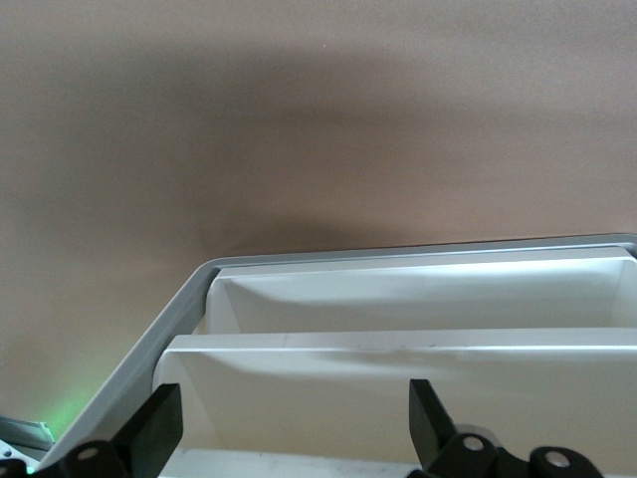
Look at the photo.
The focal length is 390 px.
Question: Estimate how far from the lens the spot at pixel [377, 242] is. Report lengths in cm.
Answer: 25.4

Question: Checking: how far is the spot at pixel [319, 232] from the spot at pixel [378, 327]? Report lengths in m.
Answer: 0.072

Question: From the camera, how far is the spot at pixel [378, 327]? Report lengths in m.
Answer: 0.249

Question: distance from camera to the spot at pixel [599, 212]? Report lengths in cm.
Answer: 21.9

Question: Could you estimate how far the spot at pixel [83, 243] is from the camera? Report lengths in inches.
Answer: 11.7

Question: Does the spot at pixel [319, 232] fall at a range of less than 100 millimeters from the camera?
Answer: nope

